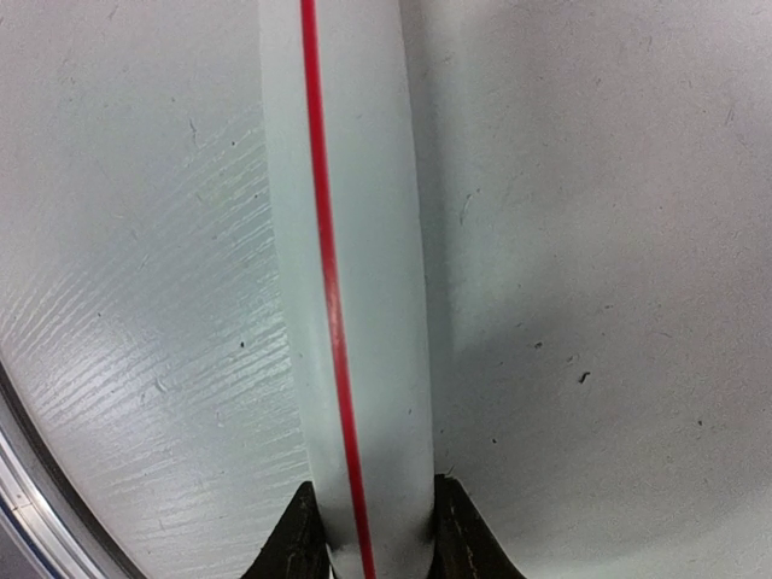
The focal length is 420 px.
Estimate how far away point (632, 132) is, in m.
0.073
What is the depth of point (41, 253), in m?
0.111
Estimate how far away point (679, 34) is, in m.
0.064
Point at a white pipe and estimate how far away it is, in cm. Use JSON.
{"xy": [341, 175], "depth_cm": 7.0}
